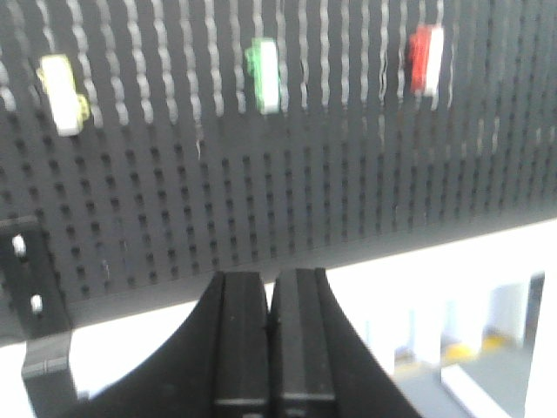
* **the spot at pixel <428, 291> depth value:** 37 cm
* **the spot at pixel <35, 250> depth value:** 29 cm
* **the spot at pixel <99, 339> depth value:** 32 cm
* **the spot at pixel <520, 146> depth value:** 39 cm
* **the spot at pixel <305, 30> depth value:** 30 cm
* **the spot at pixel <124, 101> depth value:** 28 cm
